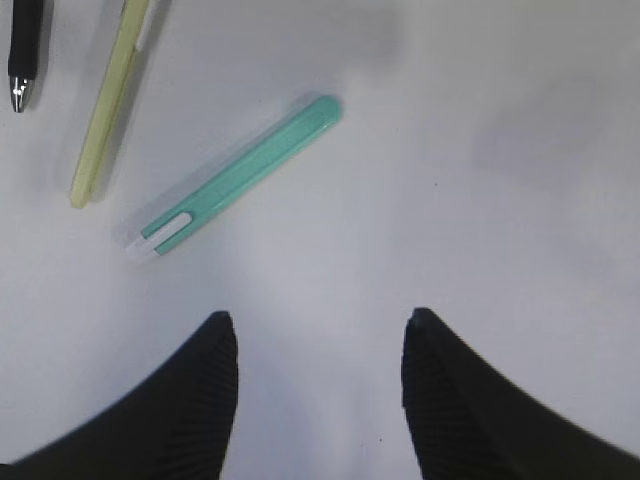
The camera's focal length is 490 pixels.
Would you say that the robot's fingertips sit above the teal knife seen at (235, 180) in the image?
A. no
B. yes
A. no
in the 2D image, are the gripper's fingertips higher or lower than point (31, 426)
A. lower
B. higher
B. higher
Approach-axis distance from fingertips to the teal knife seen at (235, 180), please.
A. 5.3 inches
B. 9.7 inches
A. 5.3 inches
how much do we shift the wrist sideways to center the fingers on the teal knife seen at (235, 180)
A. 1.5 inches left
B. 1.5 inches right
A. 1.5 inches left
